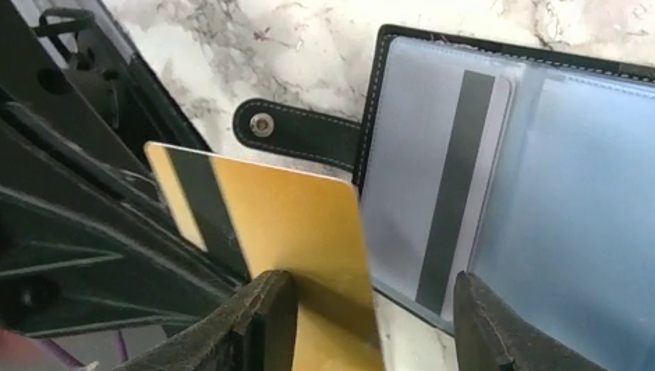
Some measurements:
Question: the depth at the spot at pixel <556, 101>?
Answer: Roughly 173 mm.

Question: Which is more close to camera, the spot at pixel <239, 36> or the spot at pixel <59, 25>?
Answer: The spot at pixel <239, 36> is the nearer one.

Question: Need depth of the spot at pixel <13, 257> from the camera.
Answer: Estimated at 178 mm.

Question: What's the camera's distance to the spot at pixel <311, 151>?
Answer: It's roughly 259 mm from the lens.

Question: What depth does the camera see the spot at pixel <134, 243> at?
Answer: It's roughly 156 mm from the lens.

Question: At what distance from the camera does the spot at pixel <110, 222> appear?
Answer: Somewhere near 156 mm.

